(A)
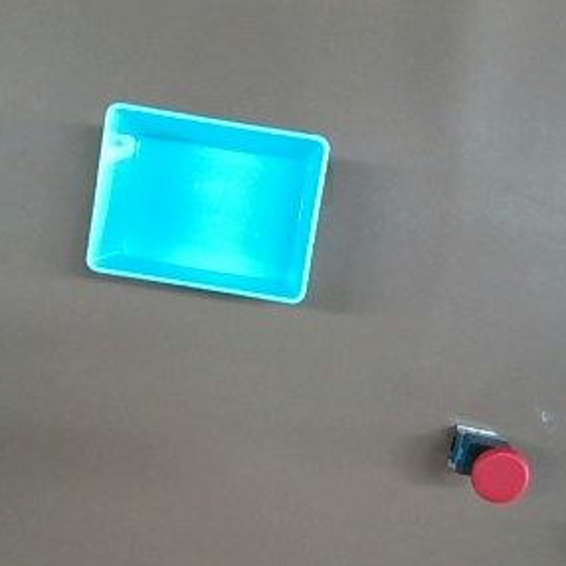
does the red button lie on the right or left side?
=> right
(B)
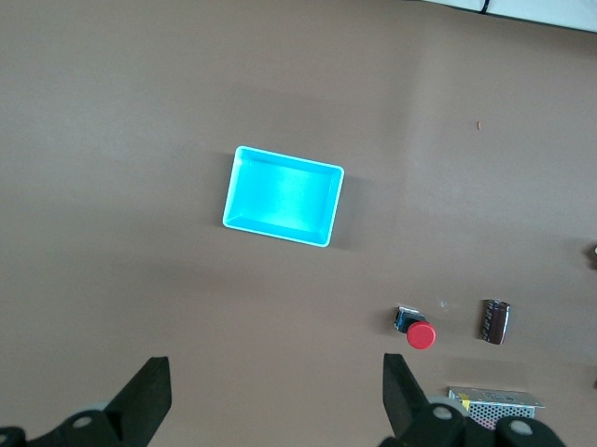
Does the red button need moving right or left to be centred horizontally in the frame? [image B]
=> left
